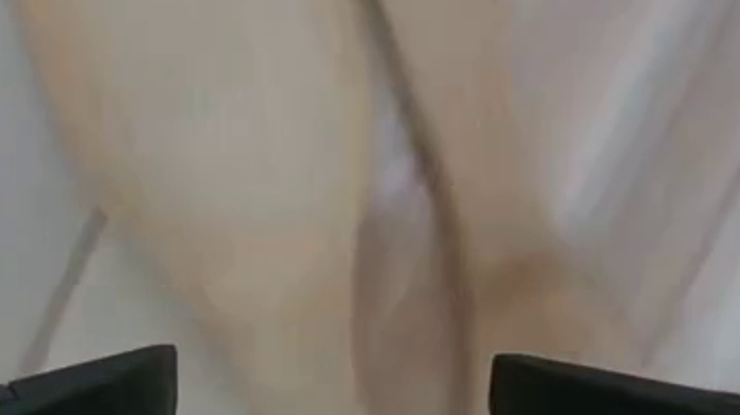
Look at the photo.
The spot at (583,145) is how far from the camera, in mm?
152 millimetres
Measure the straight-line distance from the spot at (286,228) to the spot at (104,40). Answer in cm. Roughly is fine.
5 centimetres
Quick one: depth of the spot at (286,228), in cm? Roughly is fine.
13 centimetres
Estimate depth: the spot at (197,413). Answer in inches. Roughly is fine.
5 inches
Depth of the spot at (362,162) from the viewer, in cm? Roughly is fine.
14 centimetres
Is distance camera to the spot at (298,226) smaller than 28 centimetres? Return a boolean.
true
